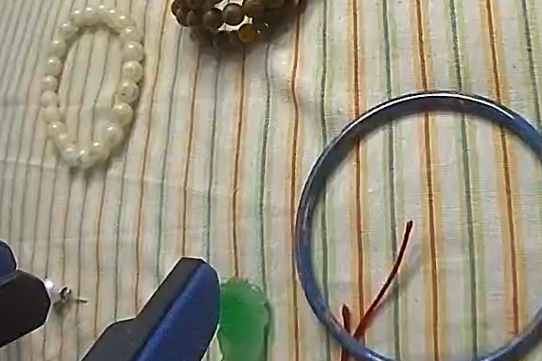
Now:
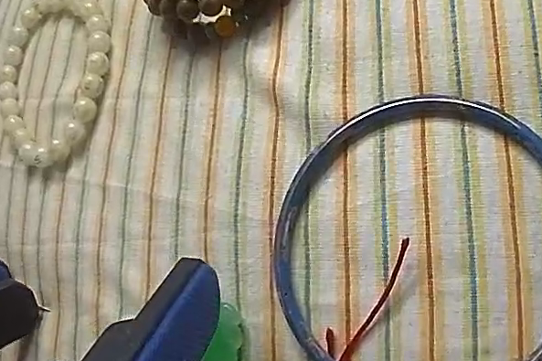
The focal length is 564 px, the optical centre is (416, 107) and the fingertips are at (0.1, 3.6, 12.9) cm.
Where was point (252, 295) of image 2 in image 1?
[276, 276]
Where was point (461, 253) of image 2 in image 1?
[461, 234]
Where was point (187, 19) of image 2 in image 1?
[213, 29]
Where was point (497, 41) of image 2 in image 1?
[493, 39]
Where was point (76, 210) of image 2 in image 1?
[116, 205]
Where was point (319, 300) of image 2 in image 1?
[336, 279]
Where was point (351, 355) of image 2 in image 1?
[364, 330]
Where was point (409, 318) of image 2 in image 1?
[414, 294]
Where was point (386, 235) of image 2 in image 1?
[394, 219]
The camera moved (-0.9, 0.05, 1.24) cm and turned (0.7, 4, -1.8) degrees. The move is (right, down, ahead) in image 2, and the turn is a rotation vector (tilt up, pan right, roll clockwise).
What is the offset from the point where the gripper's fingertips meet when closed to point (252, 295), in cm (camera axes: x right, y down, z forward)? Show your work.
Match in image 1: (276, 276)
Lens distortion: too large to triangulate
Depth by eye ≈ 12.5 cm
Right of the camera ≈ -3.9 cm
Down from the camera ≈ 4.5 cm
From the fingertips = (right, down, depth) - fingertips = (-3.9, 4.5, 12.5) - (0.1, 3.6, 12.9) = (-4.0, 0.9, -0.4) cm
If I closed now, would that point be between the fingertips? maybe
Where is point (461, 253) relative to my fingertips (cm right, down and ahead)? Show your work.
Match in image 1: (461, 234)
Lens distortion: small
Corrected for the turn = (461, 234) rotated by (-0.7, -4, 1.8) degrees = (417, 242)
Disparity in x = 417 - 461 = -44 px
Pixels from centre = 417 - 416 = 1 px
Depth = (focal length · move right - pixels from centre · move ahead) / disparity = (564 · (-0.9) - 1 · 1.24) / (-44) = (-507.6 - 1.24) / (-44) = -508.84 / (-44) = 11.6 cm
Right of the camera = (x - centre x) · depth / focal length = (461 - 416) · 11.6 / 564 = 0.9 cm
Down from the camera = (y - centre y) · depth / focal length = (253 - 107) · 11.6 / 564 = 3.0 cm
From the fingertips = (right, down, depth) - fingertips = (0.9, 3.0, 11.6) - (0.1, 3.6, 12.9) = (0.8, -0.6, -1.3) cm
If I closed now, would that point be between the fingertips? yes
